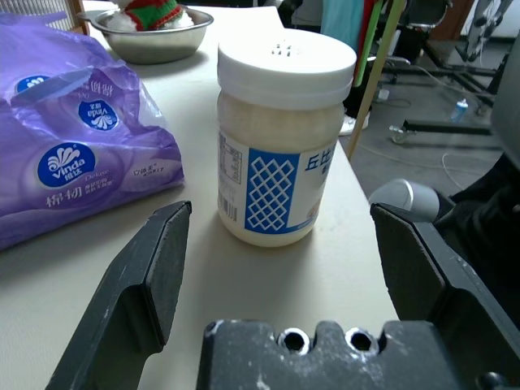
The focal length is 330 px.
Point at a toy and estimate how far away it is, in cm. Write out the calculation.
Location: (140, 15)
Opposite edges: (113, 15), (188, 15)
Apparent size = 188 - 113 = 75 px
Real size ≈ 8.7 cm
Depth = focal length * real size / apparent size = 330 * 8.7 / 75 = 38.3 cm
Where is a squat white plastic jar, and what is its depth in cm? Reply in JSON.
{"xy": [286, 80], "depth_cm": 12.1}
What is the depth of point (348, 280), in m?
0.166
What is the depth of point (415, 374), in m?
0.055
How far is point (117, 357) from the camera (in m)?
0.065
